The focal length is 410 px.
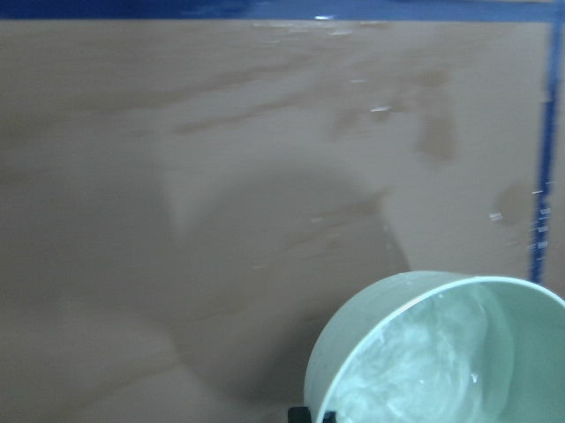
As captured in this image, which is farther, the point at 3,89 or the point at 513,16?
the point at 513,16

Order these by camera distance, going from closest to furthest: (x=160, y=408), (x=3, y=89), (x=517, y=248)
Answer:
(x=3, y=89) → (x=160, y=408) → (x=517, y=248)

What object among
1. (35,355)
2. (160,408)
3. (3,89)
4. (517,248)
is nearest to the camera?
(3,89)

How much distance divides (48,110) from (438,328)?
0.623 ft

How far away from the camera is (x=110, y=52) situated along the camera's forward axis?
15.7 cm

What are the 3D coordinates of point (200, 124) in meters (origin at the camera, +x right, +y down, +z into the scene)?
(-0.034, -0.037, 0.172)

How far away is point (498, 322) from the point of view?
18.9 cm

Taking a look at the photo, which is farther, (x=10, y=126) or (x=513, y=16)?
(x=513, y=16)

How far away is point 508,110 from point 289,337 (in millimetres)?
166

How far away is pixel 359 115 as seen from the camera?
193mm

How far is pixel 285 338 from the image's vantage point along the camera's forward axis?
0.203 m

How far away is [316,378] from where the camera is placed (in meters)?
0.157

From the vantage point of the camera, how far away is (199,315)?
0.188 metres

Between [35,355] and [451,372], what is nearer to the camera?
[35,355]

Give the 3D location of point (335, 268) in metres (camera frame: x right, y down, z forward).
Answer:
(0.026, 0.027, 0.204)

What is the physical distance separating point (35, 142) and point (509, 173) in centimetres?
22.9

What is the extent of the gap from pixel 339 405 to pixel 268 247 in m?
0.077

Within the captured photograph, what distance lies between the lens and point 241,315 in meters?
0.194

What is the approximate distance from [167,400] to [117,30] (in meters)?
0.161

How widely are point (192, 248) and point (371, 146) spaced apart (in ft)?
0.316

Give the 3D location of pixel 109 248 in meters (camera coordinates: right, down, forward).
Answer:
(-0.072, 0.015, 0.170)

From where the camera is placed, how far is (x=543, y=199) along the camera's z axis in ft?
0.768

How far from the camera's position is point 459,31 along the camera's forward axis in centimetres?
20.1
